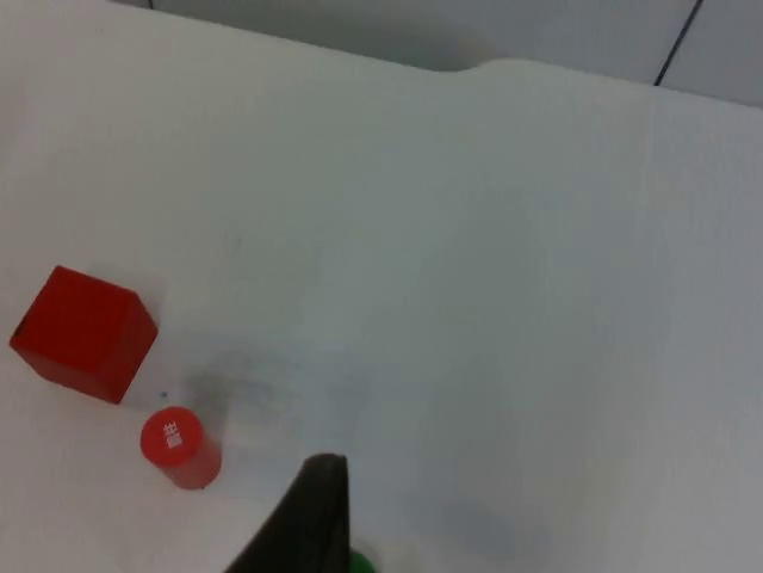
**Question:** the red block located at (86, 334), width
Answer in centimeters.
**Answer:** 6.5 centimeters

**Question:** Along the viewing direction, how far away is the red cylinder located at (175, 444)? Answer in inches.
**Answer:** 13.5 inches

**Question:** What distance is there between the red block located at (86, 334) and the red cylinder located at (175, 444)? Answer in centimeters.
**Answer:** 8.1 centimeters

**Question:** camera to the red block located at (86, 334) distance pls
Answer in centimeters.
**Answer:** 37.5 centimeters

